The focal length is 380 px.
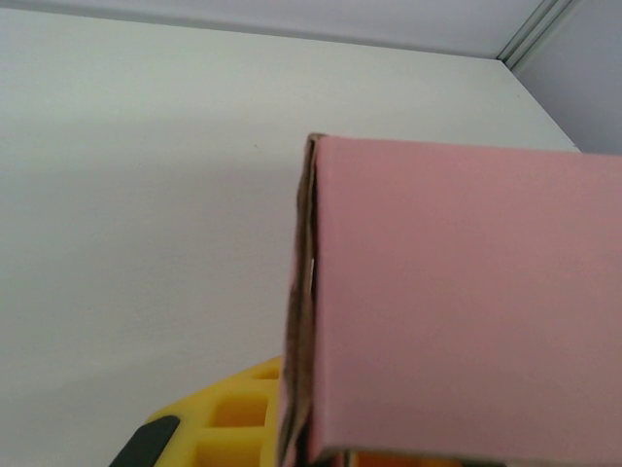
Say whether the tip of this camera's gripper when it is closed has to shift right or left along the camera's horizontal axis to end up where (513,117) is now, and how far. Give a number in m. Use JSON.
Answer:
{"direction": "right", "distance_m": 0.303}

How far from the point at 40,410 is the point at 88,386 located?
0.022 meters

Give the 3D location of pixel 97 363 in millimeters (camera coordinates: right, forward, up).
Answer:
(-115, 208, -71)

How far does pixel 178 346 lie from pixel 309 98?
0.287 meters

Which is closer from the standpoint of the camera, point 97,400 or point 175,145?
point 97,400

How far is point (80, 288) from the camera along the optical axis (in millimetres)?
225

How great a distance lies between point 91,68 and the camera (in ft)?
1.045

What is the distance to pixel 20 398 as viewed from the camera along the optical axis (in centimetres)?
18.8

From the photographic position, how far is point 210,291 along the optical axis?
0.832 ft

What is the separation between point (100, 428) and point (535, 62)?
805 millimetres

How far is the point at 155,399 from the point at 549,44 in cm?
78.0

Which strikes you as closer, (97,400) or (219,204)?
(97,400)

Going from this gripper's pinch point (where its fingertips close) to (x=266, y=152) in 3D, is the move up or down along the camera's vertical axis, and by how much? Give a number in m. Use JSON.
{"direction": "up", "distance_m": 0.107}

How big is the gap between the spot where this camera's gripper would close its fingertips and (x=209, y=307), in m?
0.168

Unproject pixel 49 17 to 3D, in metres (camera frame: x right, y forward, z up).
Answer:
(-0.227, 0.331, 0.189)

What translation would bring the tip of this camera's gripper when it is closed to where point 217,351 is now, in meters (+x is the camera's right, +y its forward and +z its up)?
(-0.058, 0.141, -0.038)

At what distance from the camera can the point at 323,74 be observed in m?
0.439

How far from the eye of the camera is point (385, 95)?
462 mm

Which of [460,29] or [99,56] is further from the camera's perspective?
[460,29]

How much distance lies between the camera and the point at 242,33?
1.397 feet

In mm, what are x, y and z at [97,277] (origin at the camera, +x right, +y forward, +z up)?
(-129, 232, -27)

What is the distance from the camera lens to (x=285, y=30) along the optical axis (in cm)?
48.5

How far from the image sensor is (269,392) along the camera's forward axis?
7.2cm

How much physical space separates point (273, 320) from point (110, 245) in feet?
0.384

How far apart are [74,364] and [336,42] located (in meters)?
0.501

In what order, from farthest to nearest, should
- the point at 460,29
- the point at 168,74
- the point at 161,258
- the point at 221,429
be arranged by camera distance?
the point at 460,29 > the point at 168,74 > the point at 161,258 > the point at 221,429

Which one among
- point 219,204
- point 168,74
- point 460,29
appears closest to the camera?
point 219,204
